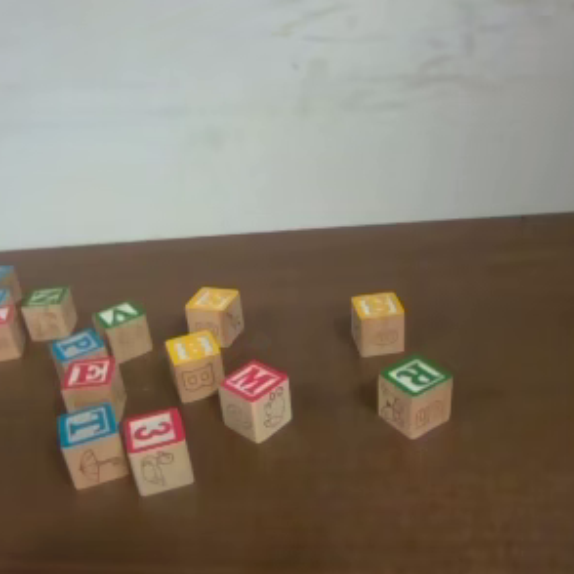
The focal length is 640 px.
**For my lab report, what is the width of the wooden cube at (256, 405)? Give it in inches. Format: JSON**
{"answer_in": 1.8}

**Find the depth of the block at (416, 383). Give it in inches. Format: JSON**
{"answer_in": 13.6}

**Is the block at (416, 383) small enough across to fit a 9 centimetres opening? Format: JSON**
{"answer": true}

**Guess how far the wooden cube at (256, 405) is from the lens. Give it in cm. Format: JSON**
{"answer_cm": 35.2}

